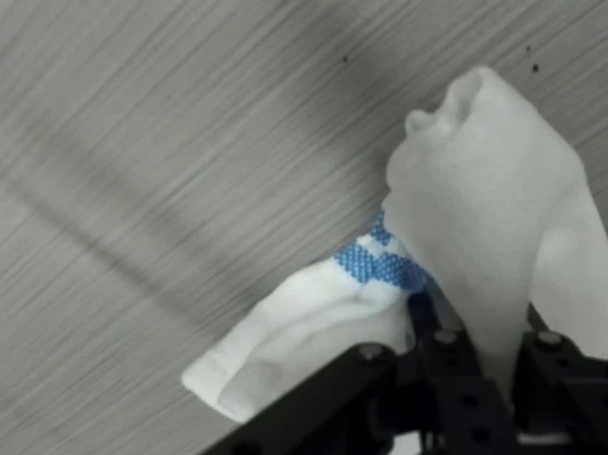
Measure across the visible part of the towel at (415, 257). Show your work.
True size ≈ 12.1 cm
Endpoints: (246, 316), (592, 197)
Size in the image = √((592 − 246)² + (316 − 197)²) = 366 px
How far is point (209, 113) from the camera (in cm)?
15.1
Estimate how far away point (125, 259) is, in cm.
17.9
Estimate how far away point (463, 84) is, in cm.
14.2
